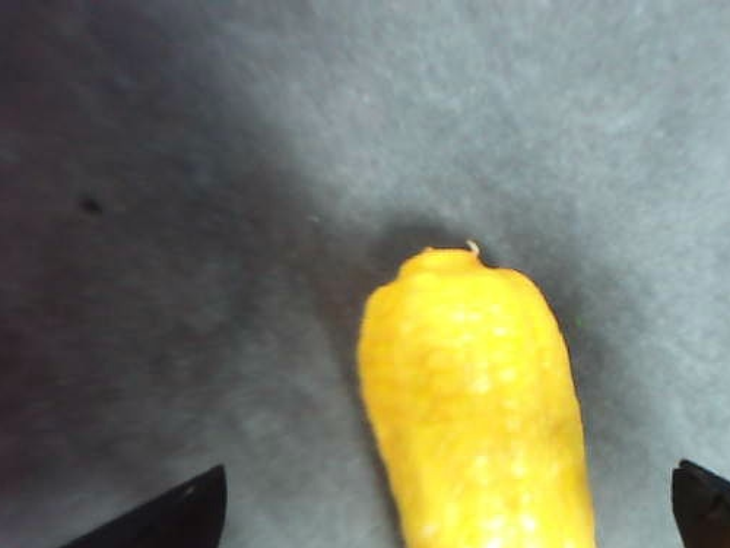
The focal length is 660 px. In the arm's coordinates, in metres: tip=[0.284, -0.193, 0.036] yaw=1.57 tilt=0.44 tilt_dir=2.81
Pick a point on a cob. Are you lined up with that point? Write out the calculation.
Cob: at (483, 482)
Spot straight below the gripper: (451, 486)
Gap right in the image: about 0.005 m
Gap up in the image: about 0.002 m
Image right, in the arm's axes = (cos(yaw), sin(yaw)) = (cos(1.57), sin(1.57)) = (0.001, 1.000)
Image up, in the arm's axes = (-sin(yaw), cos(yaw)) = (-1.000, 0.001)
Move = gap right * image right + gap up * image up = 0.005 * (0.001, 1.000) + 0.002 * (-1.000, 0.001) = (-0.002, 0.005) m
Target = tip + move = (0.284, -0.193) + (-0.002, 0.005) = (0.282, -0.188) m
Distance to move = sqrt((-0.002)^2 + 0.005^2) = 0.005 m
Lined up (within 0.02 m)? 0.005 < 0.02, so yes
